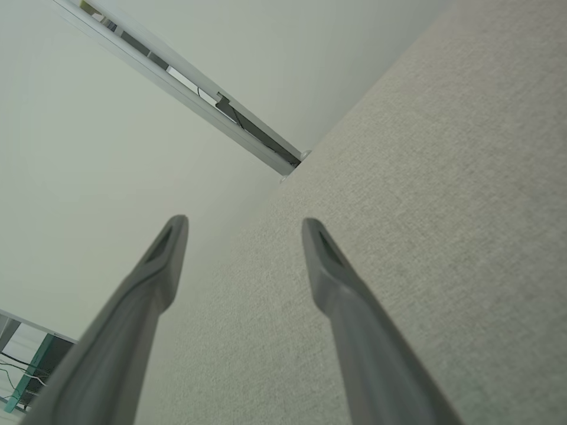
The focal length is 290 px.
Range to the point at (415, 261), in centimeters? ~19.9 cm
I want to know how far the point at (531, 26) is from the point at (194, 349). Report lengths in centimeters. ~45.4 cm
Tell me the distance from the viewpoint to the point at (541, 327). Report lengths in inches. ~5.3 in
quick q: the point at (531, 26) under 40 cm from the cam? yes
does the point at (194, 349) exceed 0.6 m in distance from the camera no
